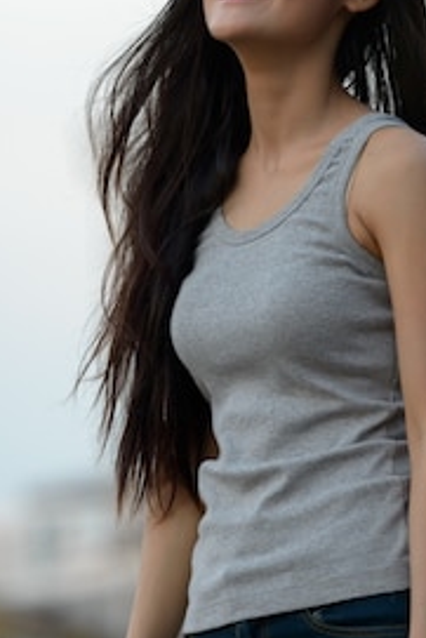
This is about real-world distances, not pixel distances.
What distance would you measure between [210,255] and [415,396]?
1.19ft

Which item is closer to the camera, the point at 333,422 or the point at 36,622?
the point at 333,422

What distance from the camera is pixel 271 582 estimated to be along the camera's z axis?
2.80 meters

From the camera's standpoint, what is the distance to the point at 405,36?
10.3ft

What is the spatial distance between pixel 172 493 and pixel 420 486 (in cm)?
47

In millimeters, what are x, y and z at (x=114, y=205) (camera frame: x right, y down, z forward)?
(-126, -144, 3367)

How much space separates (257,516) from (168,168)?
579mm

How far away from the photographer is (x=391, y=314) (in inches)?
112

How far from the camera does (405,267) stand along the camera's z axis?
9.19 ft

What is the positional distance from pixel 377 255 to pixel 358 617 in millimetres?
399

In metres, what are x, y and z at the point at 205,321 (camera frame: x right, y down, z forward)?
(-0.01, 0.00, 2.92)

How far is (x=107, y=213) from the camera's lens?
336 centimetres

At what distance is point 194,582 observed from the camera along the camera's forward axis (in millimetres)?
2927

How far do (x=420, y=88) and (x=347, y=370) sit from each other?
468 mm

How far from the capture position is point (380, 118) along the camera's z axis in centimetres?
295

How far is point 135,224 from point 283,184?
27cm

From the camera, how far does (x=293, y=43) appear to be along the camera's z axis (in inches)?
120

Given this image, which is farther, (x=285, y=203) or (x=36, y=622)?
(x=36, y=622)

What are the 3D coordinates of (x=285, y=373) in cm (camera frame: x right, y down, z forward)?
(8, 6, 285)

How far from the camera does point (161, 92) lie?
3.30 m
